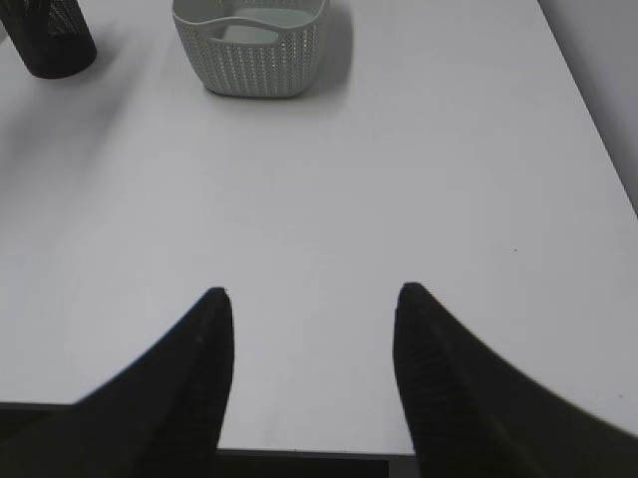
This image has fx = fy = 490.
Q1. What is the depth value of the bare desk at (399, 179), in centimetres?
A1. 44.6

Q2. Which is nearer to the camera, would you say: pixel (289, 42) or pixel (497, 318)?
A2. pixel (497, 318)

Q3. Need the farther of pixel (299, 150) and pixel (102, 265) from the camera.
A3. pixel (299, 150)

Q4. From where this photo was taken, how far away is pixel (409, 164), in centimetres?
A4. 45.8

Q5. Let me know the depth of pixel (266, 345). (Unit: centimetres)
A5. 34.9

Q6. Please report the distance between the lens and pixel (574, 375). (Unit: centimetres)
A6. 33.6

Q7. Measure the straight-line distance from pixel (574, 375) to the bare desk at (399, 179). (Unit: centimetres)
A7. 20.7

